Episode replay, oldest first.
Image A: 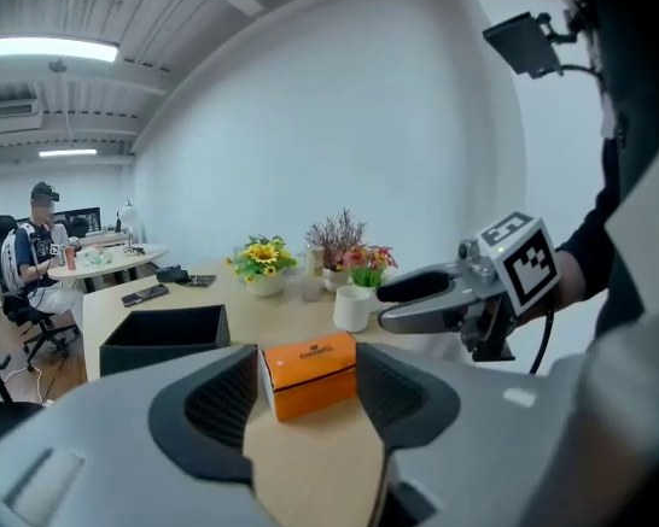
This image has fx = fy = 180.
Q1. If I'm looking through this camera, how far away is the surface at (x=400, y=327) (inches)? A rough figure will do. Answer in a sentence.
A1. It's about 7 inches away.

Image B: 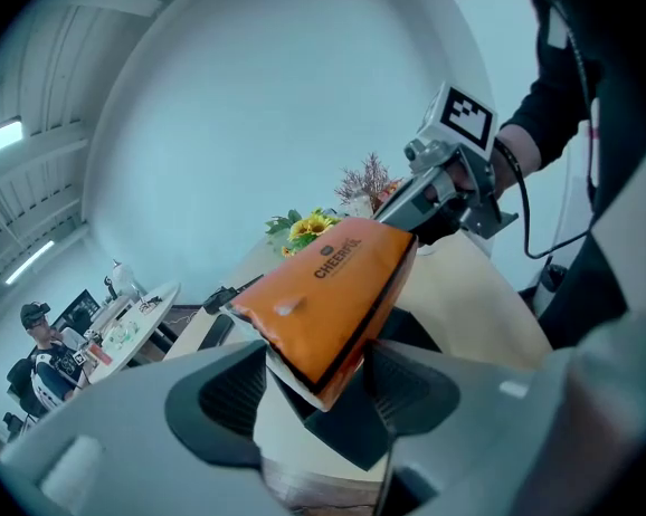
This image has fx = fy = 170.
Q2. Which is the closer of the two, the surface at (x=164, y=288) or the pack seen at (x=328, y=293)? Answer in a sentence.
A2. The pack seen at (x=328, y=293) is closer.

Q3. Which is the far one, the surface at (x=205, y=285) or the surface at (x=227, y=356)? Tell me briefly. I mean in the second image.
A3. The surface at (x=205, y=285), I'd say.

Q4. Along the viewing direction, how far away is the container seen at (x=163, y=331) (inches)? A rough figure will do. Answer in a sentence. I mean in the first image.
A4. It's about 11 inches away.

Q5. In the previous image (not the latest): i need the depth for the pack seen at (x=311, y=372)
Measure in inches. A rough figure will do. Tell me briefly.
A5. Around 9 inches.

